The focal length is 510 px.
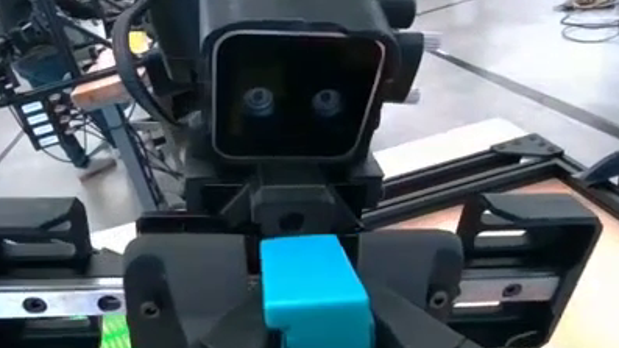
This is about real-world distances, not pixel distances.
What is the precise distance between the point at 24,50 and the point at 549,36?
3.274m

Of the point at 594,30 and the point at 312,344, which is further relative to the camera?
the point at 594,30

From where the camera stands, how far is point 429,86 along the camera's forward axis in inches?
130.83

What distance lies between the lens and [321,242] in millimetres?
110

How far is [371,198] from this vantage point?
159 mm

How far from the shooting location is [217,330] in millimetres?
76

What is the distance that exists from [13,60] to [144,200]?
68.1 cm

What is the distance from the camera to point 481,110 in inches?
112.09

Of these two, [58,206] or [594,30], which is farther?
[594,30]

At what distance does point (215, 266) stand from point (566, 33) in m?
4.050

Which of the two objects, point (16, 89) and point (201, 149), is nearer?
point (201, 149)

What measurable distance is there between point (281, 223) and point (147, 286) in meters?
0.039

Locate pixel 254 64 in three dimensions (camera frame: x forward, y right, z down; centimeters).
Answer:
(12.7, -1.4, -2.7)

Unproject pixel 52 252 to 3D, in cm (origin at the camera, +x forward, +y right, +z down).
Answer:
(13.7, -7.3, 2.2)

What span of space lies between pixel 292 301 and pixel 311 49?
68mm

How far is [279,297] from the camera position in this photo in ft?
0.274

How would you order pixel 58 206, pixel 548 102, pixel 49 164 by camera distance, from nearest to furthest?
pixel 58 206 → pixel 548 102 → pixel 49 164

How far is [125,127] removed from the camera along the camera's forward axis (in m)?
1.766

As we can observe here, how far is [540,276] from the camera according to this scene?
160 millimetres

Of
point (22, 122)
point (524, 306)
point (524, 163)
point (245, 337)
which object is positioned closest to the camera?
point (245, 337)

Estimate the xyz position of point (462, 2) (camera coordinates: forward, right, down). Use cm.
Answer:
(481.2, 137.0, -154.2)

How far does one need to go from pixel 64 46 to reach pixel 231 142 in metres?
1.912

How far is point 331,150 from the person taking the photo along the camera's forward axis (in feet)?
0.489
